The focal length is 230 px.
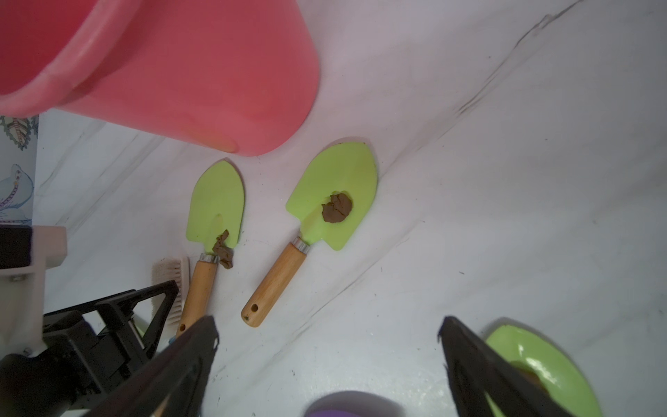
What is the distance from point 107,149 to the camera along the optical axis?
38.5 centimetres

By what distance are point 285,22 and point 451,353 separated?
21.1 centimetres

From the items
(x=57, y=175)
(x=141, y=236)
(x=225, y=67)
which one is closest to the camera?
(x=225, y=67)

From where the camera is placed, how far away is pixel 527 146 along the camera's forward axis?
7.21 inches

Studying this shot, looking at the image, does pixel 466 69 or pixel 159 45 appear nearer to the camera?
pixel 159 45

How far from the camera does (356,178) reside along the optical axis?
0.737 feet

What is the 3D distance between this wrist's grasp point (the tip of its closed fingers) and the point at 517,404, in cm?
6.0

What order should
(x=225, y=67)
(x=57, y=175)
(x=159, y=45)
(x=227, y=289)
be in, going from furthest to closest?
(x=57, y=175), (x=227, y=289), (x=225, y=67), (x=159, y=45)

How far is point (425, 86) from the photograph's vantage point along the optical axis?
215 millimetres

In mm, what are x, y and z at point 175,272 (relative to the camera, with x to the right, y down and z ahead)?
(-189, 85, 295)

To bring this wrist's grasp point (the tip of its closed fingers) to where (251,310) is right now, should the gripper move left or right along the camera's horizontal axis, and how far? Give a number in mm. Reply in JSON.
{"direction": "left", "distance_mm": 70}

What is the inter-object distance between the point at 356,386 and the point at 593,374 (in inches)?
6.63

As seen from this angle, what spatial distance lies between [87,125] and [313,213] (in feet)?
1.542

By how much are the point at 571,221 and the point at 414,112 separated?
0.141 metres

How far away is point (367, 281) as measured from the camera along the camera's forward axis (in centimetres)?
21.6

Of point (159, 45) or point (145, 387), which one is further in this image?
point (159, 45)

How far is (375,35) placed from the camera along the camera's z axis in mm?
237

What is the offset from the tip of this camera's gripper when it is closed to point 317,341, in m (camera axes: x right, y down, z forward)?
(-0.009, 0.078, 0.132)

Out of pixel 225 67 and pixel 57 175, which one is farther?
pixel 57 175

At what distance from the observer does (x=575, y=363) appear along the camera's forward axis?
0.529ft

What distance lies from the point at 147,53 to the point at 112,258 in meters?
0.366

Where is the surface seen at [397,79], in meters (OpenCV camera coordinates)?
(0.069, -0.108, 0.225)

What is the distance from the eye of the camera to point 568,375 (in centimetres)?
16.0

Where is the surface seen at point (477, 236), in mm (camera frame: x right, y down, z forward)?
(123, 28, 189)

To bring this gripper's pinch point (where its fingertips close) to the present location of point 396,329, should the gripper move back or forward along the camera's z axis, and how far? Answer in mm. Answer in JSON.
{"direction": "forward", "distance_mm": 108}

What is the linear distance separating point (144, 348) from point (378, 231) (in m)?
0.228

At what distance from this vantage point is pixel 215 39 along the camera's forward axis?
0.429ft
